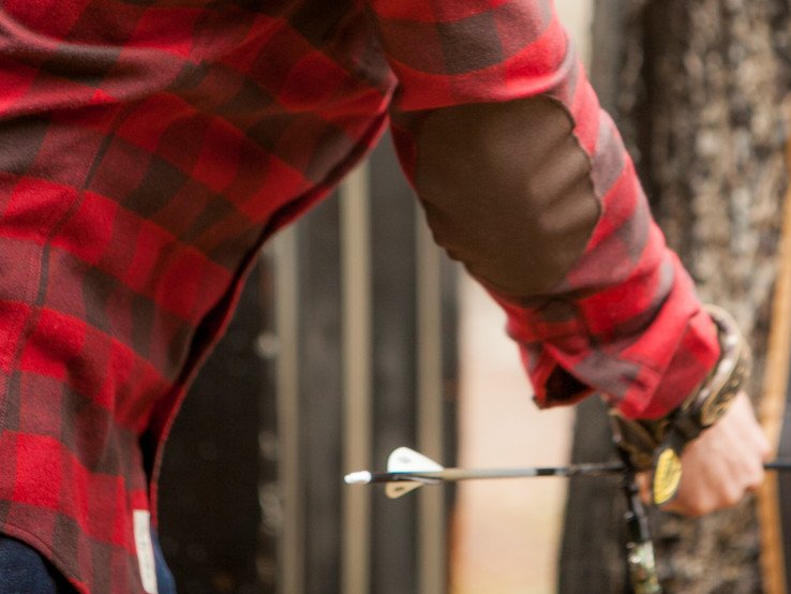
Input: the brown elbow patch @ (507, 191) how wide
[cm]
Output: 11.8 cm
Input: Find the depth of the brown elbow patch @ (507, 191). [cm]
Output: 118.3 cm
